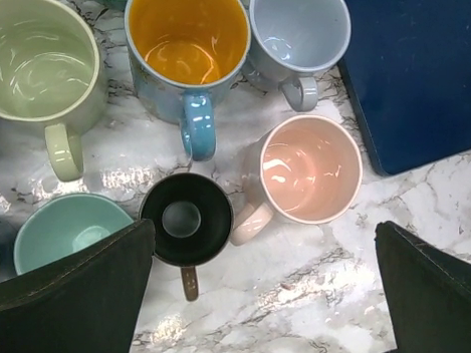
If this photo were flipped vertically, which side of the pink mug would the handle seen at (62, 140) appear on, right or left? left
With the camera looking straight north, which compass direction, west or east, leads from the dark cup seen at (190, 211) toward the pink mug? east
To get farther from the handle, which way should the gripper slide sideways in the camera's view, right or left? right
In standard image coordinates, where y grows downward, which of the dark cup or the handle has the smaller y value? the handle
